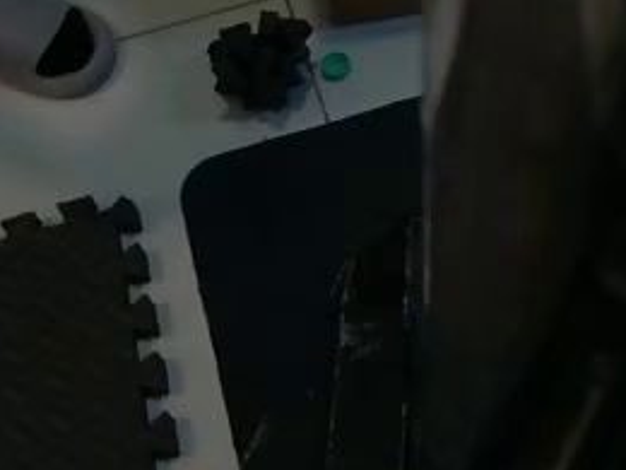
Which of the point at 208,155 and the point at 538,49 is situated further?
the point at 208,155

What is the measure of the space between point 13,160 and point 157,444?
0.31 metres

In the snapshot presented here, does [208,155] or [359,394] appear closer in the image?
[359,394]

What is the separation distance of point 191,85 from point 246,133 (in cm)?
8.2

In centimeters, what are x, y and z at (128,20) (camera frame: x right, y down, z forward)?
(-17.8, -21.1, 95.6)

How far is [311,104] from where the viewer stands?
0.87 m

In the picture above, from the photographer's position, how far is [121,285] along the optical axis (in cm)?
79.9

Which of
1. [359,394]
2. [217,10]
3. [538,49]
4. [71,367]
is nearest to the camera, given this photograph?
[538,49]

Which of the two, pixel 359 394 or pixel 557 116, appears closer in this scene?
pixel 557 116

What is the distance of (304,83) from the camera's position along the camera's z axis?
2.888 feet

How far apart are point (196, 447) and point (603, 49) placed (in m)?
0.72

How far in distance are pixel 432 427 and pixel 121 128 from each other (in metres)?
0.85

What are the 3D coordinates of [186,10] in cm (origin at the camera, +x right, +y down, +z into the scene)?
(-12.2, -22.0, 95.0)

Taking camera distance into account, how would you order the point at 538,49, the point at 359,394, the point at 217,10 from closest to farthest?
the point at 538,49, the point at 359,394, the point at 217,10

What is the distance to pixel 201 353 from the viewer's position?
2.539 ft

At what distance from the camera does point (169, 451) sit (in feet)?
2.40

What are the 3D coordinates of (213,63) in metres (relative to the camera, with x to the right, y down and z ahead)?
(-0.087, -0.154, 0.873)

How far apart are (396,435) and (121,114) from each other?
858 millimetres

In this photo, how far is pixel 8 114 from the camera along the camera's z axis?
919 millimetres

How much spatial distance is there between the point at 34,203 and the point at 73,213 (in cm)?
4.9

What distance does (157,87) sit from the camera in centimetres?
90.9

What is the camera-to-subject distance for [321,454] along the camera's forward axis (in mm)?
70

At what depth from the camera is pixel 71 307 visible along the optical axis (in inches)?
31.36
